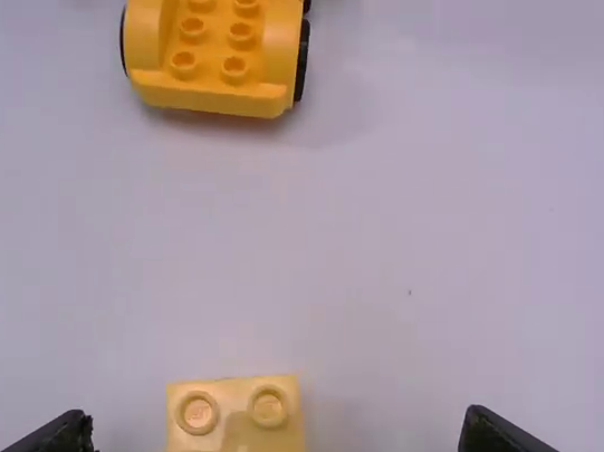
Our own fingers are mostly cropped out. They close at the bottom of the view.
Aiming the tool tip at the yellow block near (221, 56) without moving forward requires 1.8 centimetres to the left and 7.4 centimetres up.
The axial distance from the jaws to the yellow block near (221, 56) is 8.7 centimetres.
